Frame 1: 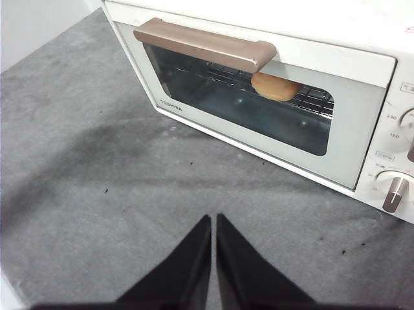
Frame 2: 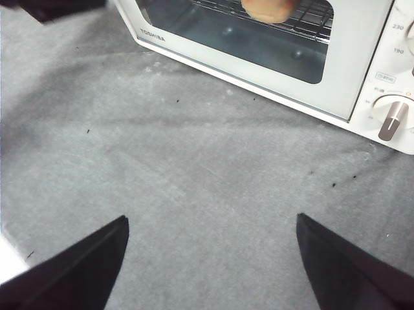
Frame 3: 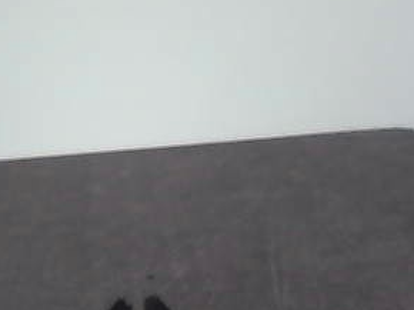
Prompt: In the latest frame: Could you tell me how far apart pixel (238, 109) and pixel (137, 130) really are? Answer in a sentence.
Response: I get 11.7 cm.

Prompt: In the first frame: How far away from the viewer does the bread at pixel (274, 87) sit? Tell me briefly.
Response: 30.7 cm.

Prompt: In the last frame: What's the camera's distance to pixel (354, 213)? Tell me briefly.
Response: Roughly 58.6 cm.

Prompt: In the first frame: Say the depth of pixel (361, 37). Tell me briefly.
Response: Close to 17.9 cm.

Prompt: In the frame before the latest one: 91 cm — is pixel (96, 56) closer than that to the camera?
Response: yep

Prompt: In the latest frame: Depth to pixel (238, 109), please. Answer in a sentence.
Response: That's 73.8 cm.

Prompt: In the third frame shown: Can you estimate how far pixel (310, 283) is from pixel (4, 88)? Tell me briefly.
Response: Estimated: 39.2 cm.

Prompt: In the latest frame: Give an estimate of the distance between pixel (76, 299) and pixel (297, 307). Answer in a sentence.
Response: My estimate is 15.4 cm.

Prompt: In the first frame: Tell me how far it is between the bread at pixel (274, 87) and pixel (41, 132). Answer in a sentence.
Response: It's about 43.3 cm.

